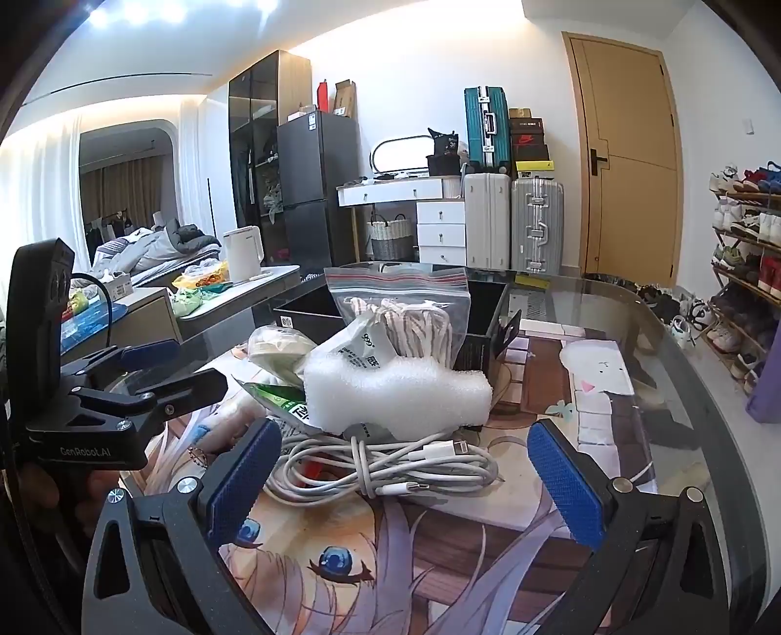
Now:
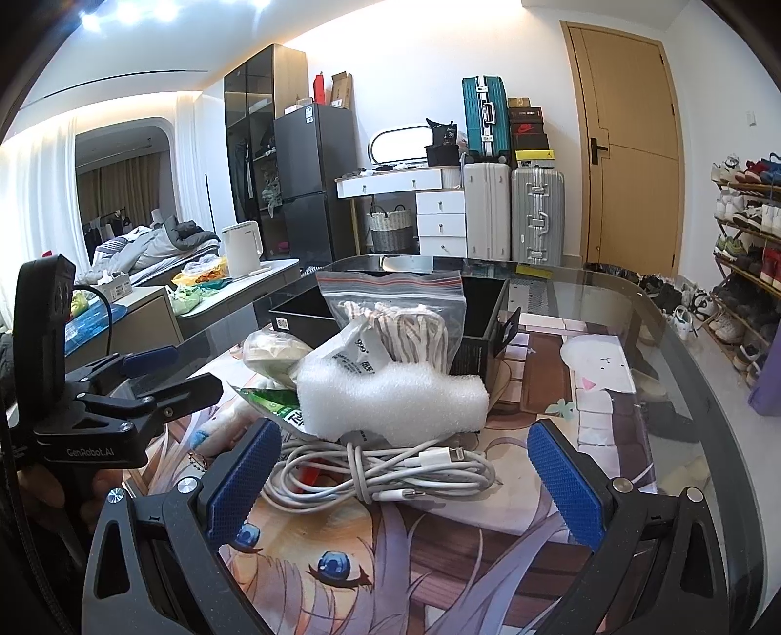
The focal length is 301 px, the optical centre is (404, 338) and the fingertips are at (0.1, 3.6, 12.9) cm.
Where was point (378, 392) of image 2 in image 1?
[384, 384]
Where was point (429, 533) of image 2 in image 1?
[432, 529]
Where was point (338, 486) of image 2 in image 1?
[341, 480]
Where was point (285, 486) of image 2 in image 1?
[288, 480]
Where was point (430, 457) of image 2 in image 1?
[434, 450]
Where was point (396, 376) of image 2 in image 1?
[401, 369]
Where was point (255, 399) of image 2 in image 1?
[259, 393]
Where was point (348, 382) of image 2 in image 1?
[354, 375]
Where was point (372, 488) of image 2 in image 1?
[376, 482]
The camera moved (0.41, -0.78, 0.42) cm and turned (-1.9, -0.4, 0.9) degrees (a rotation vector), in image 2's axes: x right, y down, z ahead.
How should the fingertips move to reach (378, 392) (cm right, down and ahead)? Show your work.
In image 1: (384, 384)
Lens distortion: small
Corrected for the turn = (384, 384) rotated by (1.9, 0.4, -0.9) degrees = (387, 374)
Disparity in y = 374 − 392 = -18 px
Pixels from centre = 374 − 338 = 36 px
Depth = (focal length × move down − pixels from centre × move ahead) / disparity = (301 × (-0.78) − 36 × 0.42) / (-18) = (-234.78 − 15.12) / (-18) = -249.9 / (-18) = 13.9 cm
Right of the camera = (x − centre x) × depth / focal length = (378 − 404) × 13.9 / 301 = -1.2 cm
Down from the camera = (y − centre y) × depth / focal length = (392 − 338) × 13.9 / 301 = 2.5 cm
From the fingertips = (right, down, depth) − fingertips = (-1.2, 2.5, 13.9) − (0.1, 3.6, 12.9) = (-1.3, -1.1, 1.0) cm
Between the fingers? maybe
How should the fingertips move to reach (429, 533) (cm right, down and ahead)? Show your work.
In image 1: (432, 529)
Lens distortion: too large to triangulate
Estimated depth ≈ 14.1 cm
Right of the camera ≈ 1.4 cm
Down from the camera ≈ 10.8 cm
From the fingertips = (right, down, depth) − fingertips = (1.4, 10.8, 14.1) − (0.1, 3.6, 12.9) = (1.3, 7.2, 1.2) cm
Between the fingers? no
